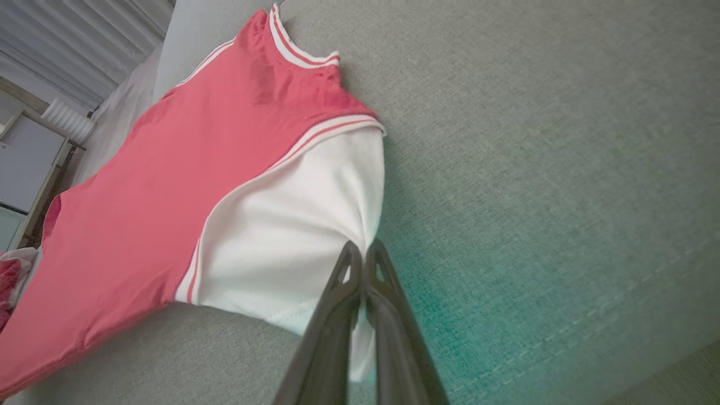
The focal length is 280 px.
| the surface at <634, 210> distance from lens | 0.102 m |
| the surface at <423, 18> depth value | 0.186 m |
| depth to the surface at <427, 206> | 0.139 m |
| the surface at <423, 18> to the surface at <299, 236> dist | 0.174 m |
| camera proximity the surface at <197, 149> vs the surface at <309, 158> | the surface at <309, 158> |
| the surface at <299, 236> depth (from camera) | 0.123 m |
| Euclidean the surface at <143, 95>–the surface at <309, 158> | 2.776 m |
